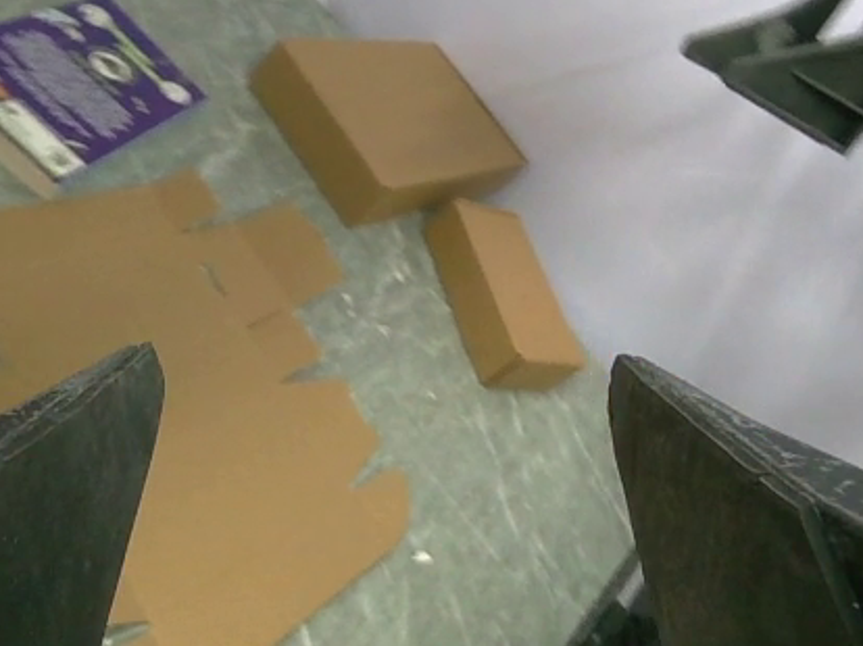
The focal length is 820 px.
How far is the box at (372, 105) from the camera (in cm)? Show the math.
True size ≈ 19.2 cm
Endpoints: (325, 40), (441, 198)
Size in the image = √((441 − 325)² + (198 − 40)²) = 196 px
Depth = focal length × true size ÷ size in the image = 820 × 19.2 ÷ 196 = 80.3 cm
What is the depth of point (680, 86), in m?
0.812
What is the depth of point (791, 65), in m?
0.449
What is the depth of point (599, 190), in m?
0.884
